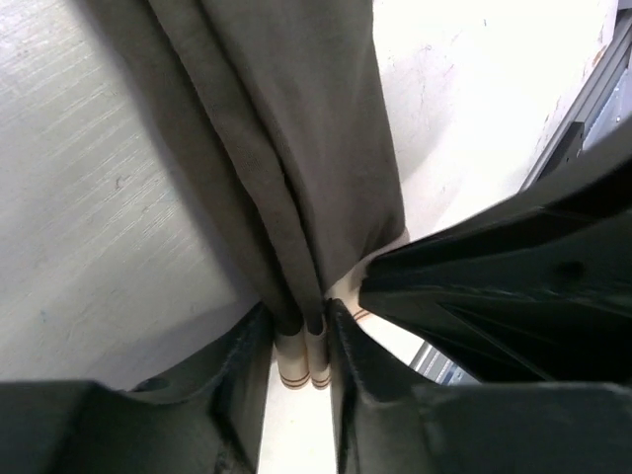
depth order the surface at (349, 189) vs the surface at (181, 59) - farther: surface at (349, 189)
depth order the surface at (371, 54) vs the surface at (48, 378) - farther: surface at (371, 54)
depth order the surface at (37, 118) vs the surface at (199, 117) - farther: surface at (199, 117)
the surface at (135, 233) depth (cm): 10.7
